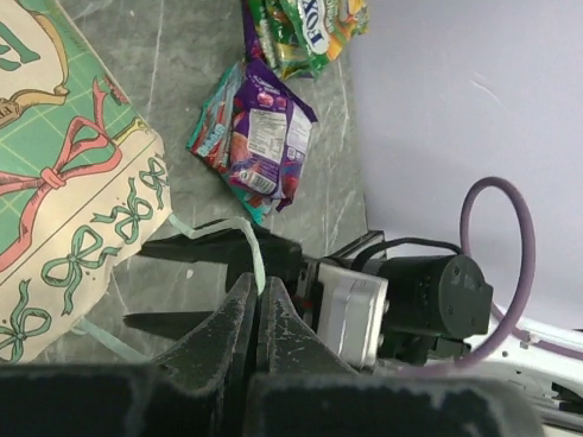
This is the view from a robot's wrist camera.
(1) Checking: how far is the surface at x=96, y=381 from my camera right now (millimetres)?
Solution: approximately 33 millimetres
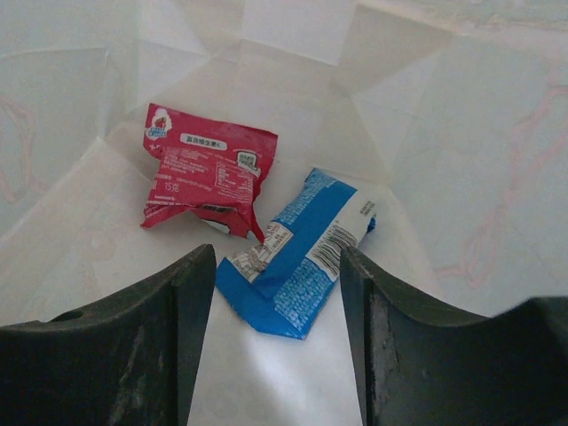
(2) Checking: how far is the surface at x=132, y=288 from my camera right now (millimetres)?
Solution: approximately 95 millimetres
